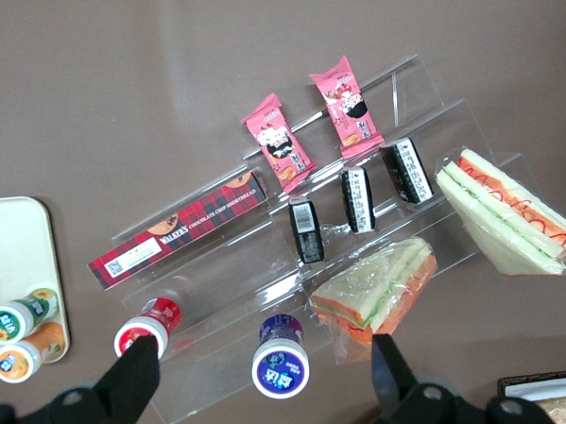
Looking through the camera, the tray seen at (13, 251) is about 568 millimetres away.
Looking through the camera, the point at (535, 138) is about 539 millimetres away.
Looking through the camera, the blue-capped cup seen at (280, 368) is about 340 millimetres away.
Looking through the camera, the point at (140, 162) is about 551 millimetres away.
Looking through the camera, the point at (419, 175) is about 406 millimetres away.
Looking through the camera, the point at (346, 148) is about 487 millimetres away.
